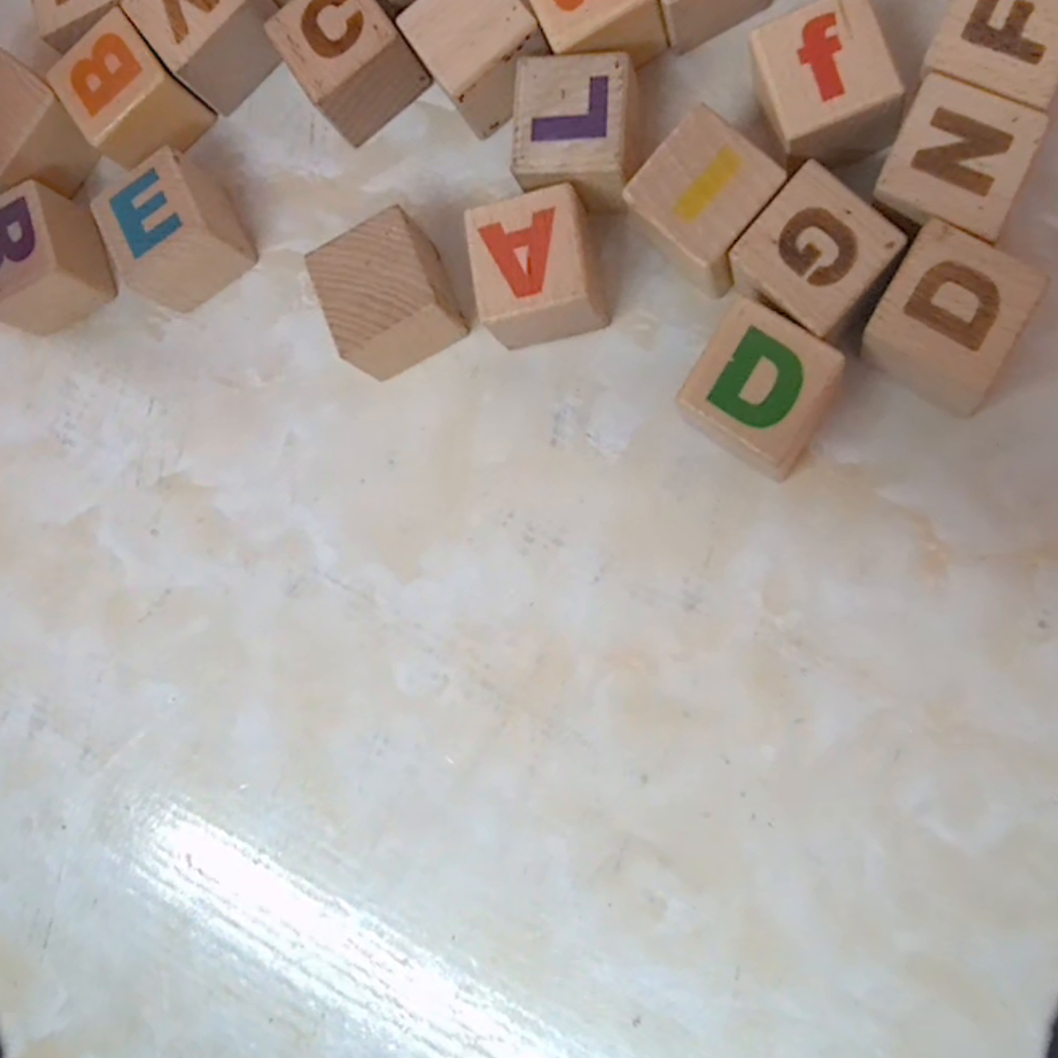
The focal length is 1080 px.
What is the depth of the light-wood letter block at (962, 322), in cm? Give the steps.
True size: about 2.9 cm
Endpoints: (892, 282), (1010, 350)
Apparent size = sqrt((1010 - 892)^2 + (350 - 282)^2) = 136 px
Distance = focal length * true size / apparent size = 1080 * 2.9 / 136 = 23.0 cm
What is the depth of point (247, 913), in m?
0.30
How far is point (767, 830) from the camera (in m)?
0.27
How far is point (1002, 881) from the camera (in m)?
0.25
